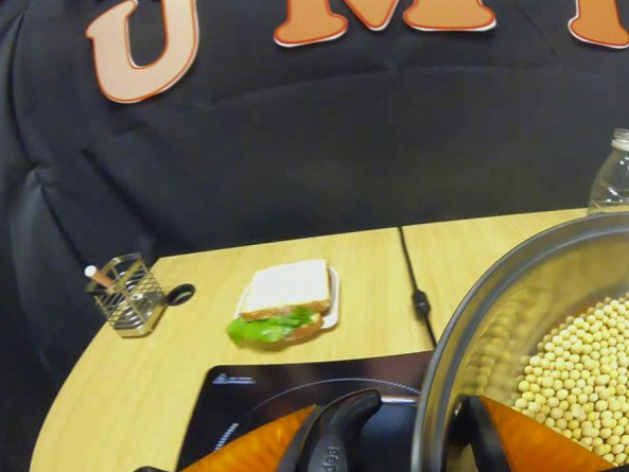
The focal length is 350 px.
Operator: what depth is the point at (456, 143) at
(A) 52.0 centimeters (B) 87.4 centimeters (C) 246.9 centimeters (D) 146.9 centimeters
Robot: A
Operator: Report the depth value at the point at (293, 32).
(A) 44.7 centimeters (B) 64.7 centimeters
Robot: A
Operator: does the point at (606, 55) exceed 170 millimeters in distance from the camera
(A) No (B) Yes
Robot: B
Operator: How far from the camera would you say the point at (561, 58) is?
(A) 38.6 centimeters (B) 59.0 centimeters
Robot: A
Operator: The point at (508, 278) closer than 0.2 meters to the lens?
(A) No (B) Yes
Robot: B
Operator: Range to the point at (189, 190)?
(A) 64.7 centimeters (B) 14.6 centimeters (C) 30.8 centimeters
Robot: A
